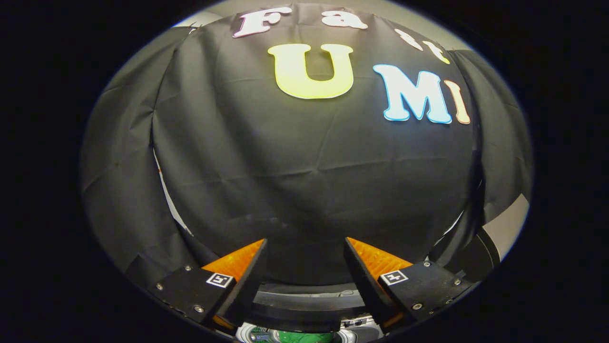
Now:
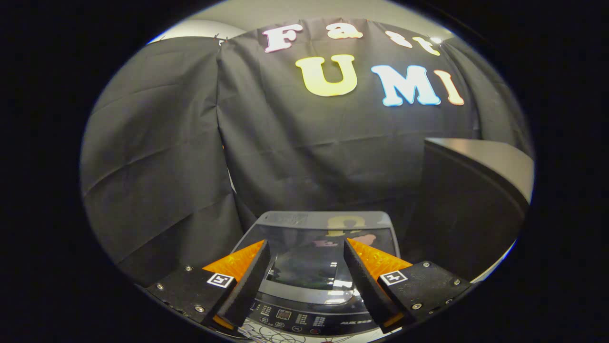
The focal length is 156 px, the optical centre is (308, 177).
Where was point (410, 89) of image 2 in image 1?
[420, 101]
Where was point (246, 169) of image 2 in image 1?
[190, 204]
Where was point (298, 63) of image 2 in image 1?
[272, 49]
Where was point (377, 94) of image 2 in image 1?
[377, 102]
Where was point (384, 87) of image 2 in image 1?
[387, 94]
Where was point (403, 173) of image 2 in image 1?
[396, 207]
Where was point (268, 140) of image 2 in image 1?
[215, 164]
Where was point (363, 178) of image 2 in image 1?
[346, 217]
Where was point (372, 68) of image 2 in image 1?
[374, 67]
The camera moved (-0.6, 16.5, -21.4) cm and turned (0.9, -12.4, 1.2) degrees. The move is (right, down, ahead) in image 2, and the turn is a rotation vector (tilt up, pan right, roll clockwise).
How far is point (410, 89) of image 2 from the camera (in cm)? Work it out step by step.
Same point in image 1: (420, 101)
Lens distortion: too large to triangulate
Estimated depth ≈ 54.7 cm
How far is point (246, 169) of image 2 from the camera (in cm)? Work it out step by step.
Same point in image 1: (190, 204)
Lens distortion: too large to triangulate
Estimated depth ≈ 70.5 cm
